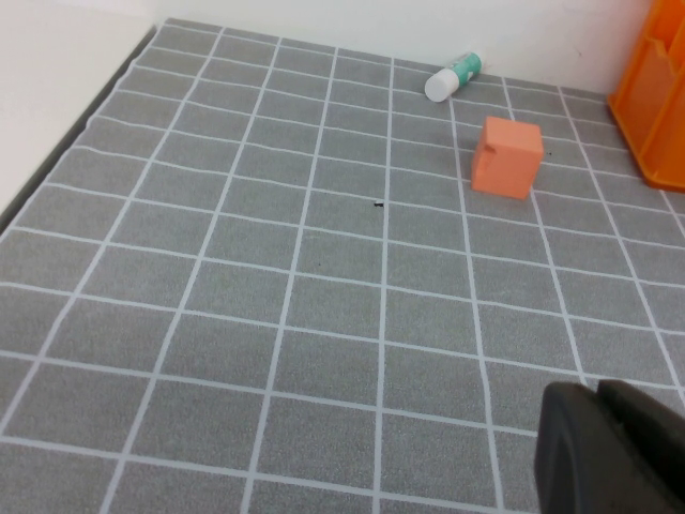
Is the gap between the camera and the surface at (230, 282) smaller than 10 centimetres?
No
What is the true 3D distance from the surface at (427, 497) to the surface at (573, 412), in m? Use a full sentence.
In the real scene, the surface at (427, 497) and the surface at (573, 412) are separated by 0.171 metres, point to point.
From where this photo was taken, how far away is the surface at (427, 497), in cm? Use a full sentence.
Relative to the camera, the surface at (427, 497) sits at a depth of 25.4 centimetres.
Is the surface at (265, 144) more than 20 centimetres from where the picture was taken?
Yes
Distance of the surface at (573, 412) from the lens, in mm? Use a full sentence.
Relative to the camera, the surface at (573, 412) sits at a depth of 97 millimetres.
